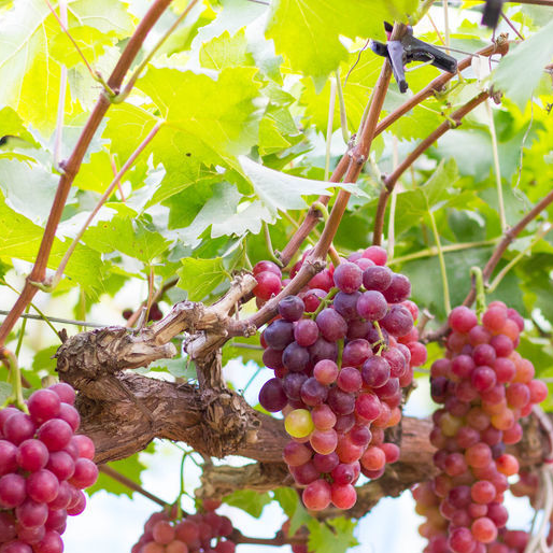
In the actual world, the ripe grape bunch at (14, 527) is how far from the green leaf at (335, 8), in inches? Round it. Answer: 16 inches
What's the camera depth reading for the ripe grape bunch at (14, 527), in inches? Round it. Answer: 34 inches
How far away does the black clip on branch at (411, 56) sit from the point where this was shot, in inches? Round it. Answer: 36 inches
